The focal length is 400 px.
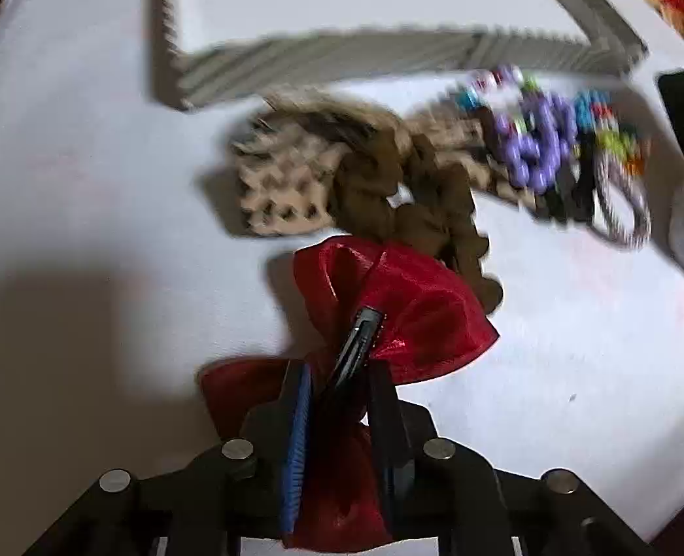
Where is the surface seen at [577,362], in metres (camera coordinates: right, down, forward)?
(0.110, 0.040, 0.162)

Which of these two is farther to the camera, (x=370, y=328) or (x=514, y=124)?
(x=514, y=124)

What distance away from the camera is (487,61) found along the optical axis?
0.639 feet

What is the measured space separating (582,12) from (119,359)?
412mm

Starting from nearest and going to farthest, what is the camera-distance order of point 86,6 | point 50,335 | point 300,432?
point 300,432
point 50,335
point 86,6

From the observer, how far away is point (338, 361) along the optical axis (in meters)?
0.115

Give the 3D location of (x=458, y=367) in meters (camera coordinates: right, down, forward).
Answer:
(0.037, 0.029, 0.122)

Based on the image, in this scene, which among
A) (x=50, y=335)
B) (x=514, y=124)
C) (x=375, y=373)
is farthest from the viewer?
(x=514, y=124)

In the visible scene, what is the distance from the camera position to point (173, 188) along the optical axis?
0.526 ft

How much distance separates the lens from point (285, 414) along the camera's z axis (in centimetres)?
8.7

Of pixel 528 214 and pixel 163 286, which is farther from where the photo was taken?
pixel 528 214

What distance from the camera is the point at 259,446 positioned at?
0.077m

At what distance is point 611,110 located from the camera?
0.735 feet

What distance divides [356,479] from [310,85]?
0.171 metres

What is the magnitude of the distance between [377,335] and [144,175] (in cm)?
12.4

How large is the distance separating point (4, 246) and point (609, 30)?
1.433ft

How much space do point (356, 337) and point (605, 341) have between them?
138mm

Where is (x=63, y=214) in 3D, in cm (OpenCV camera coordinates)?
(-12.7, -2.8, 15.0)

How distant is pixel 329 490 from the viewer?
0.331 feet

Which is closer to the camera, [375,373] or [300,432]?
[300,432]

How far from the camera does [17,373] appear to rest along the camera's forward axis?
127 mm

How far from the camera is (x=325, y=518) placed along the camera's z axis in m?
0.097

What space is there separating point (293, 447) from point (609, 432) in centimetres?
16.4
